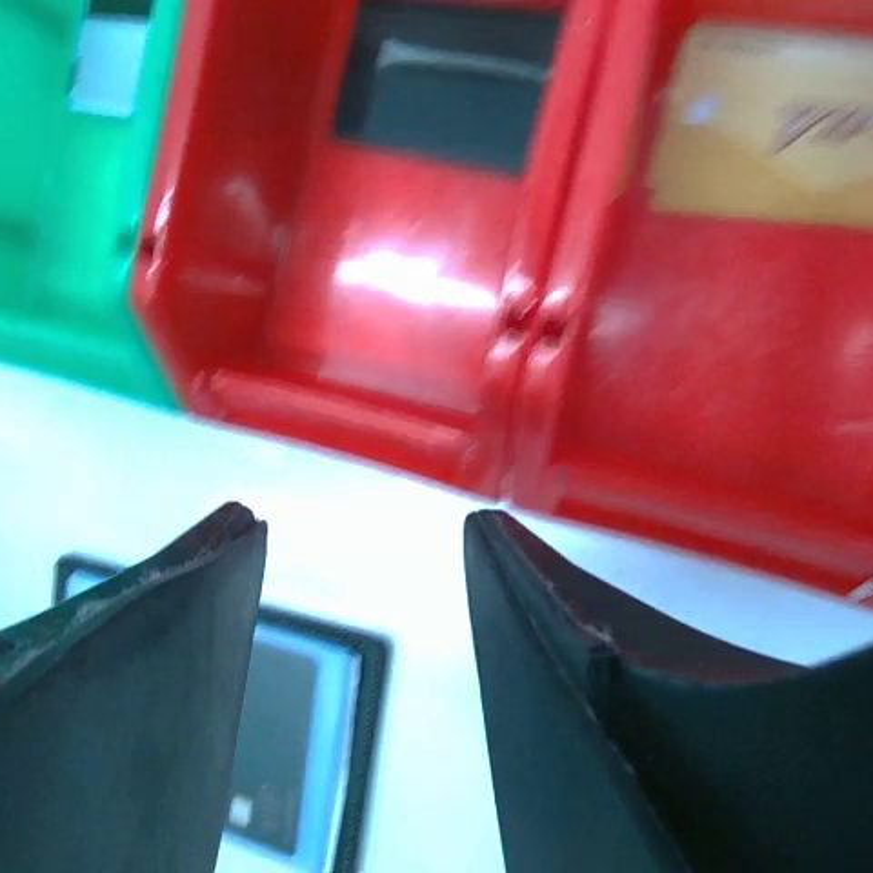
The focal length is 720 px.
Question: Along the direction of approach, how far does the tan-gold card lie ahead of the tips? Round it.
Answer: ~0.14 m

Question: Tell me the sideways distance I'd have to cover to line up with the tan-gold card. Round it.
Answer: 0.13 m to the right

